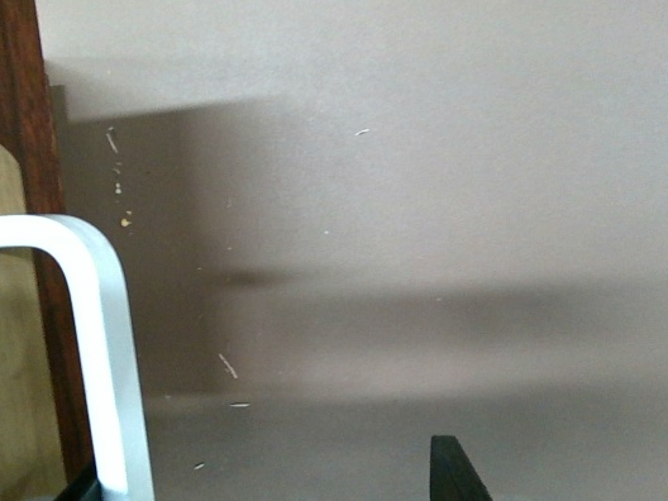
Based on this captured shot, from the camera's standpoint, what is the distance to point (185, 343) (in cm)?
27.9

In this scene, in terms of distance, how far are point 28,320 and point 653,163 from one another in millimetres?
271

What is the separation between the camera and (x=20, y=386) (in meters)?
0.127

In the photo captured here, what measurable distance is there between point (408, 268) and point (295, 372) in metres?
0.086

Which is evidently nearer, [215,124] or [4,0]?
[4,0]

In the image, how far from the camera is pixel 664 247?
0.246 metres

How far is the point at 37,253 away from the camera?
0.141 meters

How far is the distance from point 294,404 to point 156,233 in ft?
0.408

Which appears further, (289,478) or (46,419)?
(289,478)

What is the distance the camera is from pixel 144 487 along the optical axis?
121 mm

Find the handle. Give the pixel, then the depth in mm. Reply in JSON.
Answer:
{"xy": [98, 371], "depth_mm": 110}

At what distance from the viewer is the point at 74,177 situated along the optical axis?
0.276m

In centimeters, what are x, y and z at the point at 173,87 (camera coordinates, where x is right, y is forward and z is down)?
(-8.7, 26.4, -8.8)

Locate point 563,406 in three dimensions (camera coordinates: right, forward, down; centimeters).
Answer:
(12.1, 26.0, 8.3)

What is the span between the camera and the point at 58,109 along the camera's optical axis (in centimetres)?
27.3

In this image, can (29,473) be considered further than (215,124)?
No

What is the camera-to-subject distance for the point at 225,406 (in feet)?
0.920

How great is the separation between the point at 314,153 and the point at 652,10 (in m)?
0.173
